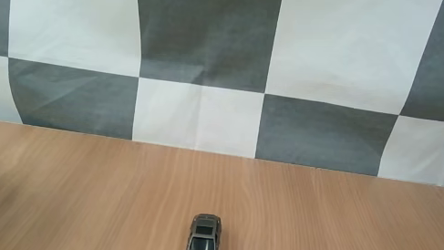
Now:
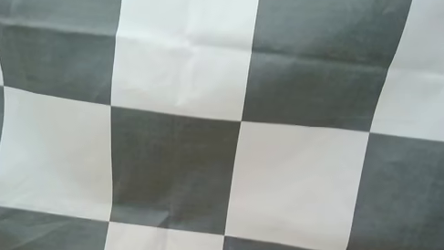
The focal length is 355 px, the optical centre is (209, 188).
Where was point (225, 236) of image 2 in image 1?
[265, 94]
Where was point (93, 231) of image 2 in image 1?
[122, 88]
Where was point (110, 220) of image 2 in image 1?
[140, 76]
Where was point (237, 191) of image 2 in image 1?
[282, 39]
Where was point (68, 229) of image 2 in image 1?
[96, 85]
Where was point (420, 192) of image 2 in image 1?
out of view
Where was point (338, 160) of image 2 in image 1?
out of view
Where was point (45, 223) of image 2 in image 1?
[71, 79]
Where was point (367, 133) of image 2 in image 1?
out of view
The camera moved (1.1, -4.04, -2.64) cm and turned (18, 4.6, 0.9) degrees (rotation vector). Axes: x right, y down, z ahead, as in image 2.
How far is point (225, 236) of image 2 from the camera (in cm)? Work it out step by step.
In image 1: (265, 94)
Lens distortion: small
Corrected for the turn = (265, 94) rotated by (-18, -4.6, -0.9) degrees = (234, 207)
Disparity in y = 207 − 236 = -29 px
Pixels from centre = 207 − 188 = 19 px
Depth = (focal length × move down − pixels from centre × move ahead) / disparity = (355 × (-4.04) − 19 × (-2.64)) / (-29) = (-1434.2 − (-50.16)) / (-29) = -1384.04 / (-29) = 47.7 cm
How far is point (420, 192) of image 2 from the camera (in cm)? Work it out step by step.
In image 1: out of view, so can't triangulate
Estimated depth ≈ 42.5 cm
